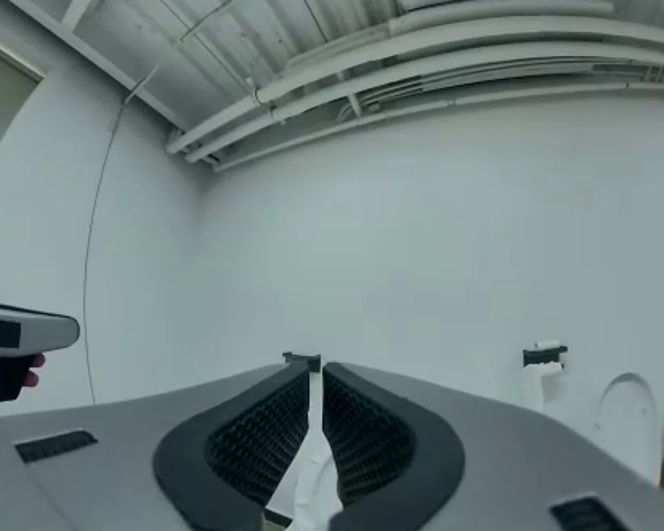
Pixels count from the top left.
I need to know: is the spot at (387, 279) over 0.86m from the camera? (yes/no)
Yes.
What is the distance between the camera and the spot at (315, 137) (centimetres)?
155.0
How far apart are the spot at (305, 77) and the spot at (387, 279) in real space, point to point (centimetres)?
119.2
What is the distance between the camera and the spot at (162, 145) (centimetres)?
156.1
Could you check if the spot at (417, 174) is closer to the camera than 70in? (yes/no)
Yes.
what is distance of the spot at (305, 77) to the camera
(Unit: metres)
1.110
